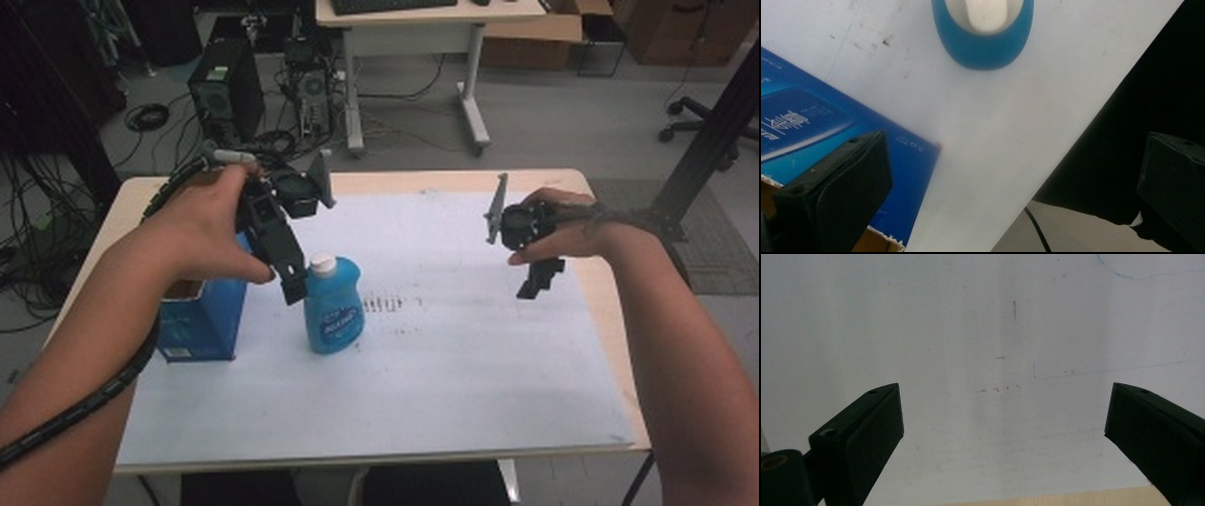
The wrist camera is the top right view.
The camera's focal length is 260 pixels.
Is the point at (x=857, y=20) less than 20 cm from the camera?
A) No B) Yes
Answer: A)
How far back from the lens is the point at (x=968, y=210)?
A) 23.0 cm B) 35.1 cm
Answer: B)
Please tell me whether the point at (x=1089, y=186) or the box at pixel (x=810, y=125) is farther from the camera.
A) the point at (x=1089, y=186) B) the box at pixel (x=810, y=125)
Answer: A)
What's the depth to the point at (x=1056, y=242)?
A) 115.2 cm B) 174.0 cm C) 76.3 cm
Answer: A)
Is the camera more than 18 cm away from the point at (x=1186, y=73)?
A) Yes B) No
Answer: A)
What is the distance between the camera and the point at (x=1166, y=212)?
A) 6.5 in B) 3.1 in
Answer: B)
